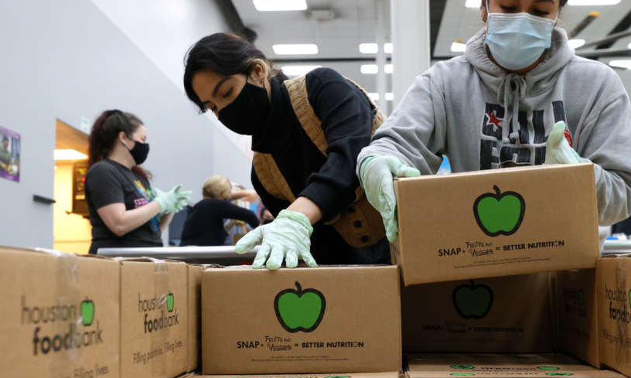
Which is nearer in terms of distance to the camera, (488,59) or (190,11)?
(488,59)

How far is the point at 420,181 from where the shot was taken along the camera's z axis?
1025 mm

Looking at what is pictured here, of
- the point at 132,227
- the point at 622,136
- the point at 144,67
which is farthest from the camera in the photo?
the point at 144,67

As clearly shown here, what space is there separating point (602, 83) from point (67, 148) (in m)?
3.60

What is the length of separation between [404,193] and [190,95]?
80 centimetres

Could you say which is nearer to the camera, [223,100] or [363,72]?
[223,100]

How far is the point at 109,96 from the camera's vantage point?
437 centimetres

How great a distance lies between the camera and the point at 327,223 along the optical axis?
150 centimetres

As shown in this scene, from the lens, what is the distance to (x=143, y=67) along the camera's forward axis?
16.7ft

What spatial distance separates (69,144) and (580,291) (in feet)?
11.8

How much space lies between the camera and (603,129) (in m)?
1.26

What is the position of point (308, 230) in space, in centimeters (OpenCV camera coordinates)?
(-1, 8, 128)

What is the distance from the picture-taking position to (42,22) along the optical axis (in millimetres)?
3473

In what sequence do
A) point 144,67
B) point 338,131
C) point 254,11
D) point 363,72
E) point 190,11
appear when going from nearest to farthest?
point 338,131 → point 144,67 → point 190,11 → point 254,11 → point 363,72

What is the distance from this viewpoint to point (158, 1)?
5.59 metres

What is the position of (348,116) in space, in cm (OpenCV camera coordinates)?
(8, -17, 149)

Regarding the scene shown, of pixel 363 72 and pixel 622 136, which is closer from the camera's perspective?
pixel 622 136

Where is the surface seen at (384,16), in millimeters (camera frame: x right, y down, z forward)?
(851, -2104, 7853)

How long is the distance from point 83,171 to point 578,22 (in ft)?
19.8

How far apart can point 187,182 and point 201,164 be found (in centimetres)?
68

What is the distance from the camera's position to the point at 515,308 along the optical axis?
3.99ft

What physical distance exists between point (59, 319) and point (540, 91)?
3.43 feet

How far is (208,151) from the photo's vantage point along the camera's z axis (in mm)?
7329
